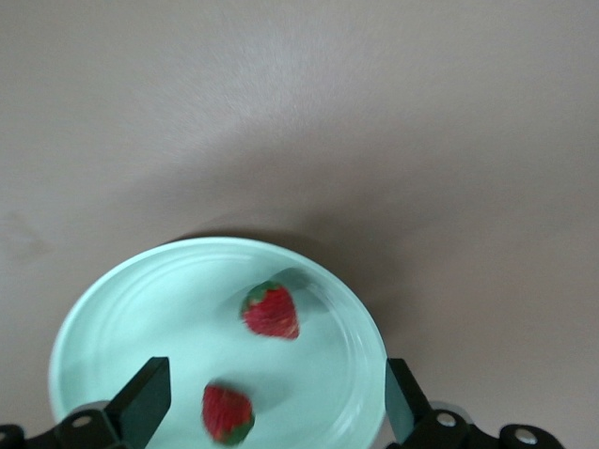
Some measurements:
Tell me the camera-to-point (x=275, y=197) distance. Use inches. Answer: 8 in.
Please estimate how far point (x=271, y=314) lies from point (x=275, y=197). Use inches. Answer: 3 in.
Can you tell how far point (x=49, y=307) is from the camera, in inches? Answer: 9 in.
